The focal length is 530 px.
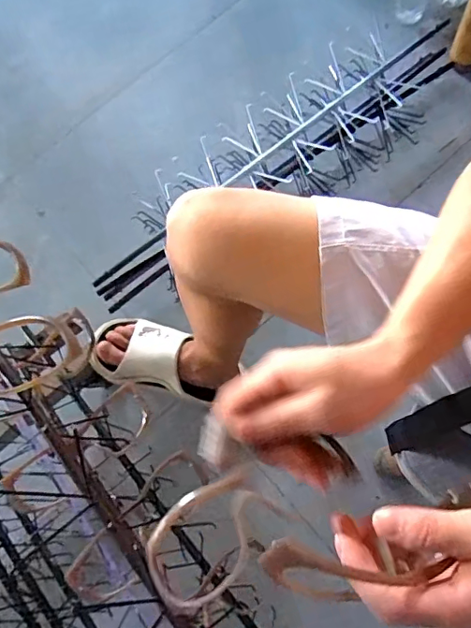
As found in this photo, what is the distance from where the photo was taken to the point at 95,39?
1.050m

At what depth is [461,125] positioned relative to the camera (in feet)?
3.011

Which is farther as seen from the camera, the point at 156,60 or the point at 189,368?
the point at 156,60

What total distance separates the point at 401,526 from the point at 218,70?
97.6cm

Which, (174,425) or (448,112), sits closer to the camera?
(174,425)

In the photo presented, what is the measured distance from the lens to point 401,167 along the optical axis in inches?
35.67

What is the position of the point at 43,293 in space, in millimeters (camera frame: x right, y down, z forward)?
(-308, -32, 887)

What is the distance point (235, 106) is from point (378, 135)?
30.0 cm

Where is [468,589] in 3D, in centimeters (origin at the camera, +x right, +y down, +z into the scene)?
(11.9, 14.0, 25.3)

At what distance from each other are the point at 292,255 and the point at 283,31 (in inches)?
33.79

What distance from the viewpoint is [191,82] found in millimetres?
1033

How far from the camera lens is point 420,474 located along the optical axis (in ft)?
1.677

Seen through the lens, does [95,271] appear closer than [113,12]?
Yes

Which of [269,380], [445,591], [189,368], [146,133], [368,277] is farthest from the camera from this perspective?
[146,133]

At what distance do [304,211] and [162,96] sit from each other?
2.214 ft

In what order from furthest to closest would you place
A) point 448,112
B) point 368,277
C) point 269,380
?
1. point 448,112
2. point 368,277
3. point 269,380

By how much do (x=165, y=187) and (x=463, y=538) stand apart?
0.728 metres

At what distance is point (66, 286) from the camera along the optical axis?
898mm

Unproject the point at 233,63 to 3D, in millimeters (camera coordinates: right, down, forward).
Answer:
(1, -486, 1053)

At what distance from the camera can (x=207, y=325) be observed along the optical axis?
57.2 centimetres

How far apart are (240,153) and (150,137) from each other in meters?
0.221

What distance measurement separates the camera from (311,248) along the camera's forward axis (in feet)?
1.474

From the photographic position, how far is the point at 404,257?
437 millimetres
